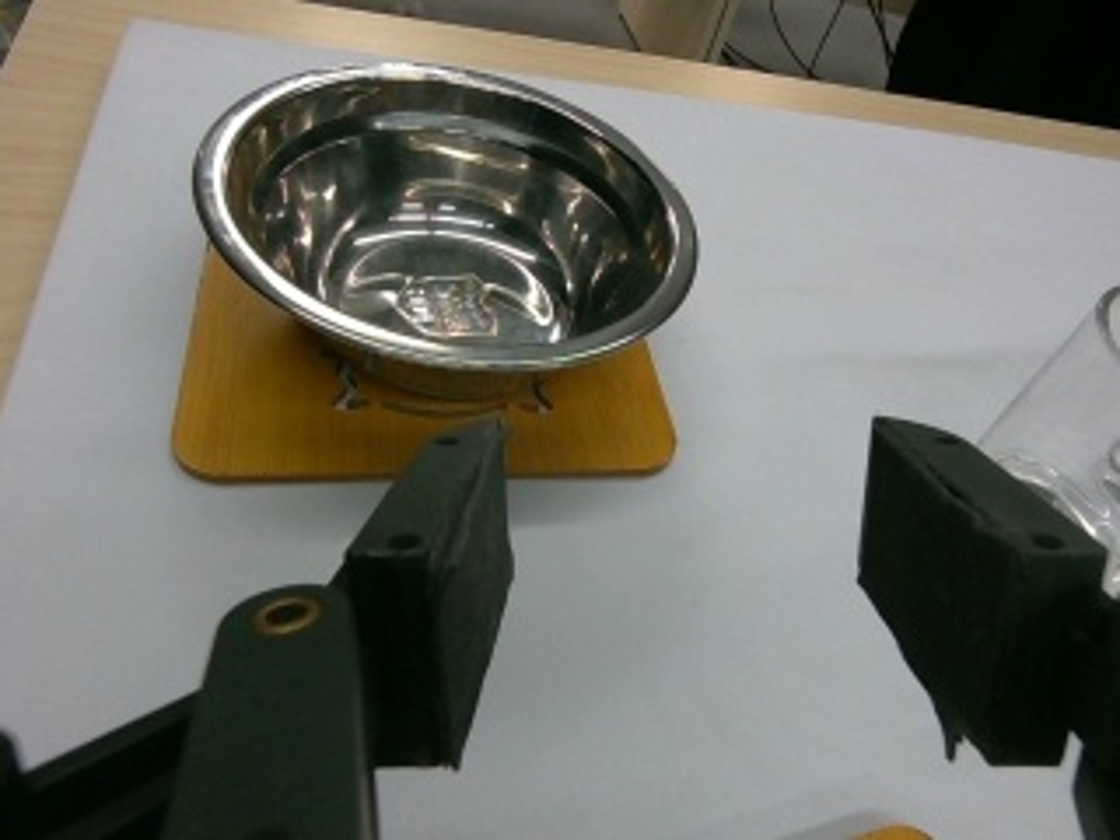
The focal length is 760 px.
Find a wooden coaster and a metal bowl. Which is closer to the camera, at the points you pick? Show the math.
Wooden coaster: pixel (285, 418), depth ≈ 20.7 cm
Metal bowl: pixel (432, 208), depth ≈ 26.0 cm
Compare the depths: 20.7 < 26.0
Answer: wooden coaster
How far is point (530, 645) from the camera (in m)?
0.188
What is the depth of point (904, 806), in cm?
18.7
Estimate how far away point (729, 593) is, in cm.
21.3
